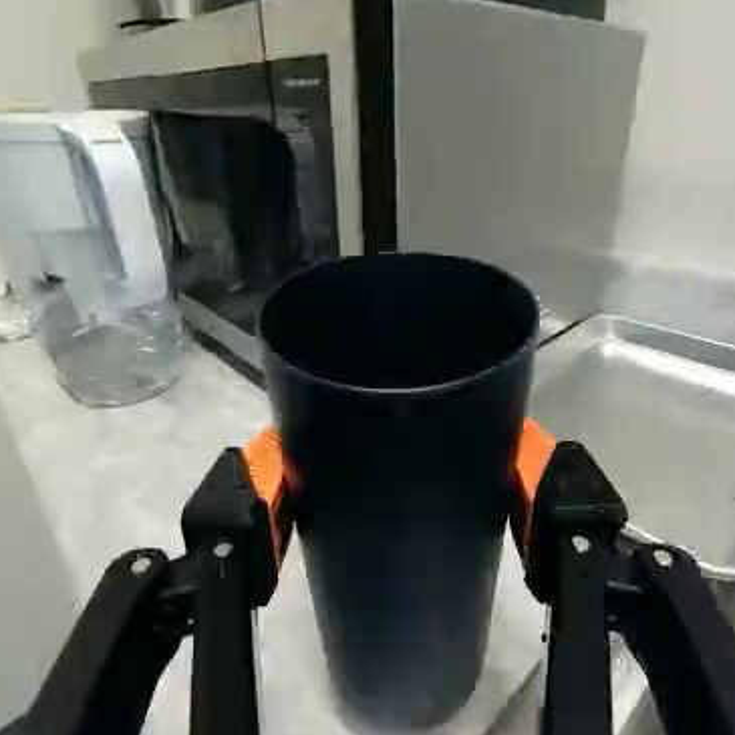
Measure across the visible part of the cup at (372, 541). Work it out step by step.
Real size ~ 17.7 cm
Edges: (353, 713), (406, 253)
Size in the image = sqrt((406 - 353)**2 + (713 - 253)**2) = 463 px
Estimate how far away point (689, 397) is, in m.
0.474
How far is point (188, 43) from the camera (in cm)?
36.9
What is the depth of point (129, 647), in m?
0.107
